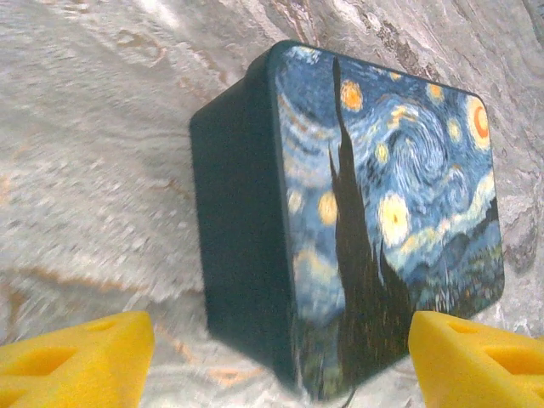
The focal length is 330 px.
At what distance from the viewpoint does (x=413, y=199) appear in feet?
0.504

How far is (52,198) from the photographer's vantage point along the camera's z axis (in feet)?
0.439

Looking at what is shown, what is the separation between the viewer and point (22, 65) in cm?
13.1

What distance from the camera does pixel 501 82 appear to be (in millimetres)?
430

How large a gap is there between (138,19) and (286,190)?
121 mm

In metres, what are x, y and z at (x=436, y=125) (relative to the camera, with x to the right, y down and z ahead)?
(0.082, -0.041, 0.170)

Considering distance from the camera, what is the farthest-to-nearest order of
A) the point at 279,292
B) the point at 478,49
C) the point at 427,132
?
the point at 478,49 > the point at 427,132 > the point at 279,292

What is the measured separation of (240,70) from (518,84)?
1.539ft

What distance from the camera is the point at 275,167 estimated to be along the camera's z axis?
0.110 m

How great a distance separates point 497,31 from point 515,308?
0.358 m

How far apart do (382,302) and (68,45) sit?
171 millimetres

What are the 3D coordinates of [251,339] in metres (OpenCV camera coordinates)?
(-0.010, 0.053, 0.129)

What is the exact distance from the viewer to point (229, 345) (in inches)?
5.85

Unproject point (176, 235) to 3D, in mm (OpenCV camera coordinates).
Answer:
(-49, 15, 163)

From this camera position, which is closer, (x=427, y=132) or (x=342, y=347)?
(x=342, y=347)

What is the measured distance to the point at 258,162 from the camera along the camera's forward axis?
4.64 inches

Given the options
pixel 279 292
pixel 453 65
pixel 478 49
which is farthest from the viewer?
pixel 478 49

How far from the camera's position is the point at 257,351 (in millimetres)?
126

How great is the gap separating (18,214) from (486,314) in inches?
16.31

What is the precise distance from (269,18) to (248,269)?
0.533 feet

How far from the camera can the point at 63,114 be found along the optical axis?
13.8cm

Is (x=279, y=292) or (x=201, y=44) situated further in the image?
(x=201, y=44)

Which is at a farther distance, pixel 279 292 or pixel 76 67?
pixel 76 67
